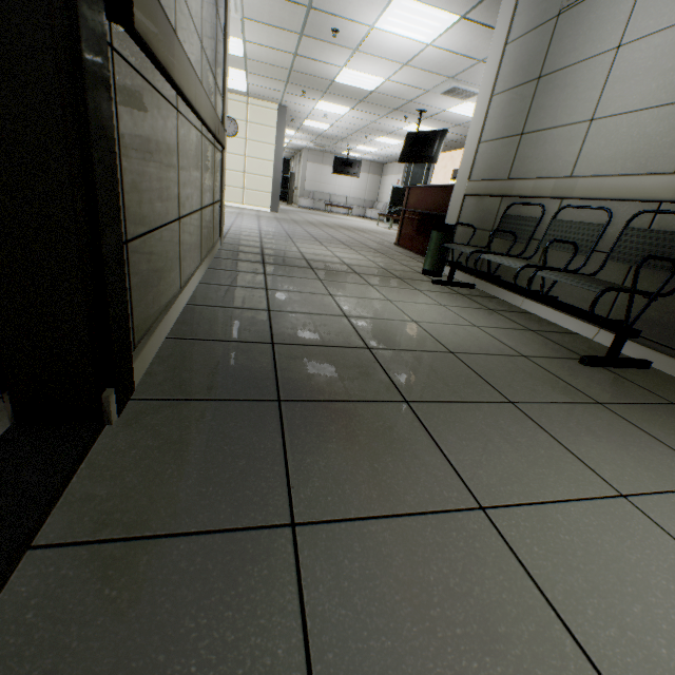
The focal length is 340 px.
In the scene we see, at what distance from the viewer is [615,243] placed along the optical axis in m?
2.46

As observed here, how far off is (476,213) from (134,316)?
4093mm

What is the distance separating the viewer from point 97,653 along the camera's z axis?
0.51 m

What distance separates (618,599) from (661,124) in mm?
2999

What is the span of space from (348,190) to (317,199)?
222cm

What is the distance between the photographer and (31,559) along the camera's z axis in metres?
0.62

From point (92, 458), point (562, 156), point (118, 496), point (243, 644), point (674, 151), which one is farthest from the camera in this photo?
point (562, 156)

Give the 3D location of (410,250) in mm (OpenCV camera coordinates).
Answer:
(1415, -1680, 6516)

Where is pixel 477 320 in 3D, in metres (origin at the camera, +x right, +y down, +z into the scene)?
(1.10, -0.14, 2.66)

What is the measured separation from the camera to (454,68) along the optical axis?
6246mm

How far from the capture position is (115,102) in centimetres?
91

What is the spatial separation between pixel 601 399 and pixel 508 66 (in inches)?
156

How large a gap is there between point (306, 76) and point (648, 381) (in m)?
9.13

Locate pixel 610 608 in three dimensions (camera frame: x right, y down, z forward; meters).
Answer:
(0.56, 0.56, 0.70)

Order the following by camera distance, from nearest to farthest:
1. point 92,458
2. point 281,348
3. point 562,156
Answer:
point 92,458 < point 281,348 < point 562,156

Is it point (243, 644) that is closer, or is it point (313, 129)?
point (243, 644)

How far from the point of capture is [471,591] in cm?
69

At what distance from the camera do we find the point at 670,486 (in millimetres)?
1098

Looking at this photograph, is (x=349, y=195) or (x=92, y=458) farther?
(x=349, y=195)

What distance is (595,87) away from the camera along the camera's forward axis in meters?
2.76

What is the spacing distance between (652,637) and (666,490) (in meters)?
0.61

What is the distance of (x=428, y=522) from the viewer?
2.71 ft

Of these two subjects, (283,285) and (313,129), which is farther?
(313,129)
